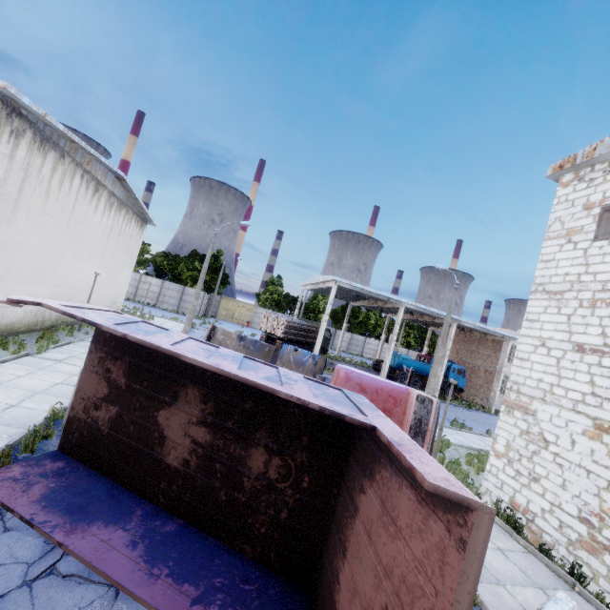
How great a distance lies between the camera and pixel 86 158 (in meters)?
14.1

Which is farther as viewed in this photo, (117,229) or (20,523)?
(117,229)

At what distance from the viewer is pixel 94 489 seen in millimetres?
5410

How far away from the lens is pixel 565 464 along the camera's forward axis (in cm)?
784

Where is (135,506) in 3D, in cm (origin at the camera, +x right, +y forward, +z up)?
(-293, 529, -349)

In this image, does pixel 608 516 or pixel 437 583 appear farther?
pixel 608 516

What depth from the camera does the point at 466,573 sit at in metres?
2.14

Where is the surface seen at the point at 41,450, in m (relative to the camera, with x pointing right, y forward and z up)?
(-5.38, 6.23, -2.97)

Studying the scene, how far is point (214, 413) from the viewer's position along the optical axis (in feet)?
17.5

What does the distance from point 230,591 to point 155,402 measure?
313 cm

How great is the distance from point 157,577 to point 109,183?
18632 millimetres

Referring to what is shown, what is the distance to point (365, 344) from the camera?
5659 cm

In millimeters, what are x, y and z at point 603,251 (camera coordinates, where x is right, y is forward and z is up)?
(8213, 8383, 1480)

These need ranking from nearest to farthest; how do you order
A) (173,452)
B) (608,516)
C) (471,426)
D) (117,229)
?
(173,452), (608,516), (117,229), (471,426)

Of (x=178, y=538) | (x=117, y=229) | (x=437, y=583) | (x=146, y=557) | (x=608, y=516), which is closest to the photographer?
(x=437, y=583)

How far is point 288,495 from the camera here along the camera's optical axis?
4.83 metres

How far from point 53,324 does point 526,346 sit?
19249 mm

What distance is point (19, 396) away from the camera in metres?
8.04

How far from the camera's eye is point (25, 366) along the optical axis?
10078mm

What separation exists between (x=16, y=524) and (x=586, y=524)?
11.3 meters

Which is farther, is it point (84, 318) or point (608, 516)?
point (608, 516)

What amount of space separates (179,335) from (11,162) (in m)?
10.3

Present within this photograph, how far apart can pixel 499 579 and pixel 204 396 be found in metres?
7.11
